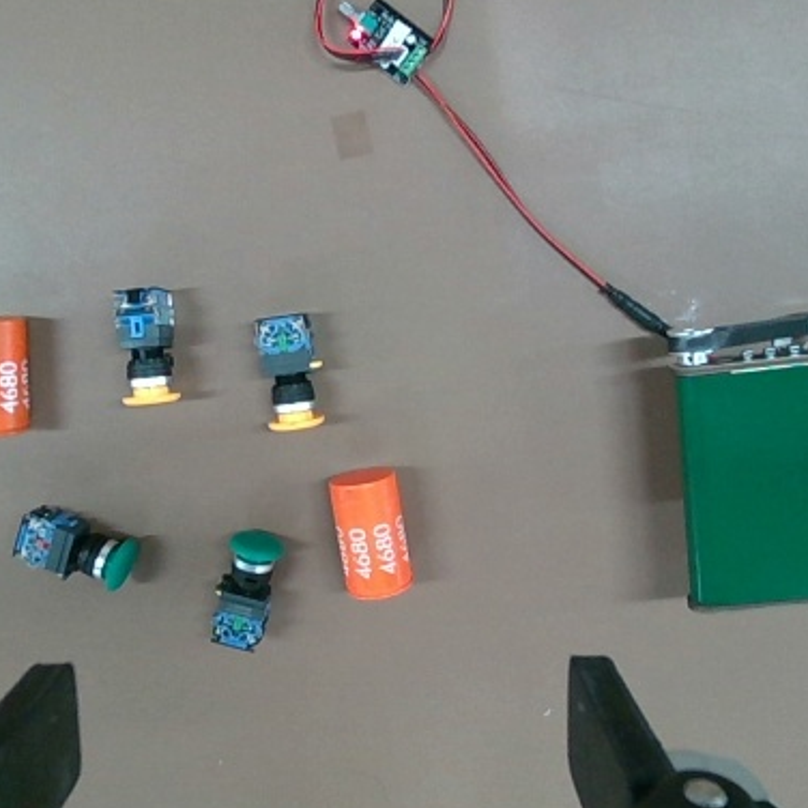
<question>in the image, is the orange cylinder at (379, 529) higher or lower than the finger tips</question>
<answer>Higher.</answer>
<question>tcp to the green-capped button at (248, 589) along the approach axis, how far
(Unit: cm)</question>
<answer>40.9 cm.</answer>
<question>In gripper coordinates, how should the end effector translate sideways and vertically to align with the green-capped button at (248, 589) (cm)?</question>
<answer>8.3 cm to the left, 13.2 cm down.</answer>
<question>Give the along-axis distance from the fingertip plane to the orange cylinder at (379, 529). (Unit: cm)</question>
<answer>38.7 cm.</answer>
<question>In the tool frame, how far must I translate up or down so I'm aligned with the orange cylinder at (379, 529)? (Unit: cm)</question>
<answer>8.3 cm down.</answer>
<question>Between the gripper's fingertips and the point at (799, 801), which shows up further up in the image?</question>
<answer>The gripper's fingertips.</answer>
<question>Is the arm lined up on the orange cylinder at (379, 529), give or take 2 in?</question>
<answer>No.</answer>
